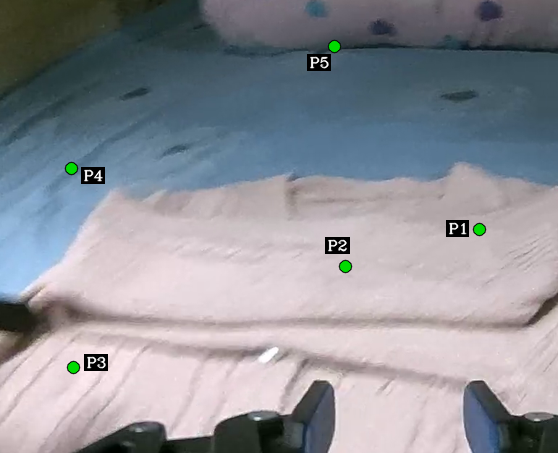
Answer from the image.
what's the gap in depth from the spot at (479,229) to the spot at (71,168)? Roughly 0.346 m.
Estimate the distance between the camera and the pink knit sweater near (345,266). Roughly 0.346 m.
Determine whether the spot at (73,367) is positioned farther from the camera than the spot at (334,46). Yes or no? No.
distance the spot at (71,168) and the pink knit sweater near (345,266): Roughly 0.501 m.
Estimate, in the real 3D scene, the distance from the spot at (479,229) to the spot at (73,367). Roughly 0.298 m.
